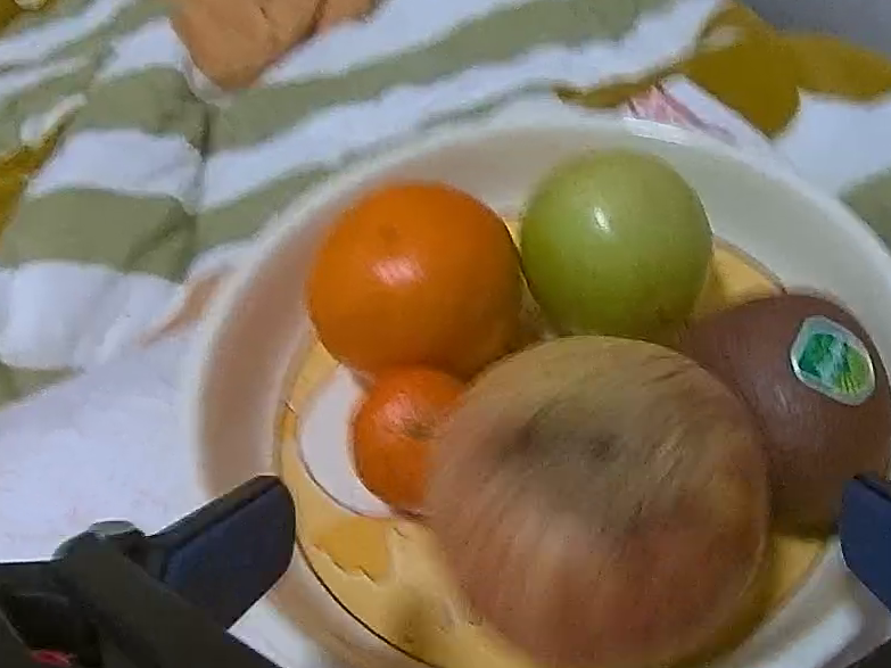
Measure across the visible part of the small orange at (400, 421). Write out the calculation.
True size: about 3.5 cm
Edge pixels: (374, 496), (421, 366)
Size in the image = sqrt((421 - 374)^2 + (496 - 366)^2) = 138 px
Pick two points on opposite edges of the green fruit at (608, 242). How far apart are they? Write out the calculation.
True size: about 5.5 cm
Edge pixels: (516, 236), (714, 251)
Size in the image = sqrt((714 - 516)^2 + (251 - 236)^2) = 199 px
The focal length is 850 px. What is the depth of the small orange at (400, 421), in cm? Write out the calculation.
Distance = focal length * true size / size in the image = 850 * 3.5 / 138 = 21.6 cm
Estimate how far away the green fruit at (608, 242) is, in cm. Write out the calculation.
Distance = focal length * true size / size in the image = 850 * 5.5 / 199 = 23.5 cm
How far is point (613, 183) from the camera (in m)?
0.23
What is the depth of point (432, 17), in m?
0.75
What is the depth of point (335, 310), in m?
0.22
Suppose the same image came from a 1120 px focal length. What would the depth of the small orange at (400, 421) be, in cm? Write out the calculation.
Distance = focal length * true size / size in the image = 1120 * 3.5 / 138 = 28.4 cm
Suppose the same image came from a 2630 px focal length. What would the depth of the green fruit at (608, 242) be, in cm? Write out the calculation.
Distance = focal length * true size / size in the image = 2630 * 5.5 / 199 = 72.7 cm
